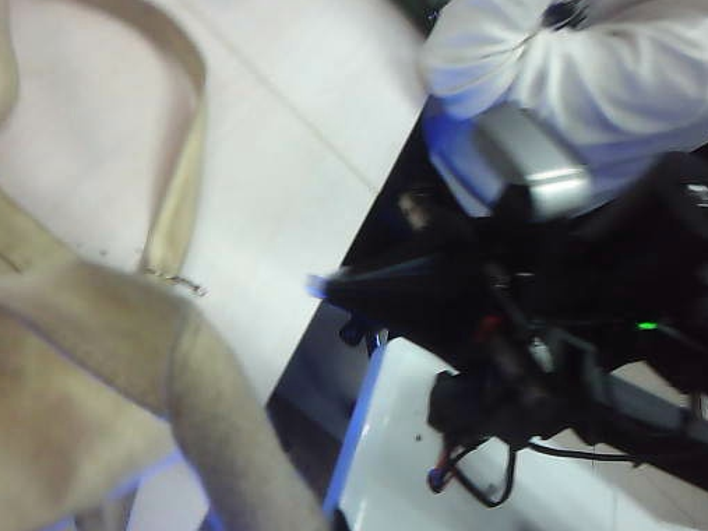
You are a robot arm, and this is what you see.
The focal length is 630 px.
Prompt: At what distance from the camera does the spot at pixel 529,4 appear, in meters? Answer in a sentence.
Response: From the lens, the spot at pixel 529,4 is about 0.651 meters away.

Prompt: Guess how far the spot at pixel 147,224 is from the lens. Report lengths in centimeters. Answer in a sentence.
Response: Looking through the camera, the spot at pixel 147,224 is about 45.7 centimeters away.

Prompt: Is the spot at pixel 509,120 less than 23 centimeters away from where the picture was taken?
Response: no

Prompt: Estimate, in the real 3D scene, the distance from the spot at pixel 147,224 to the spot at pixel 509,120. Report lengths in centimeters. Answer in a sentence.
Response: The spot at pixel 147,224 and the spot at pixel 509,120 are 27.3 centimeters apart.

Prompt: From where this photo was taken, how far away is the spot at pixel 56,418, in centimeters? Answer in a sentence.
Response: In this image, the depth of the spot at pixel 56,418 is roughly 35.2 centimeters.

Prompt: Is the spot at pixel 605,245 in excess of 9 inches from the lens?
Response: yes

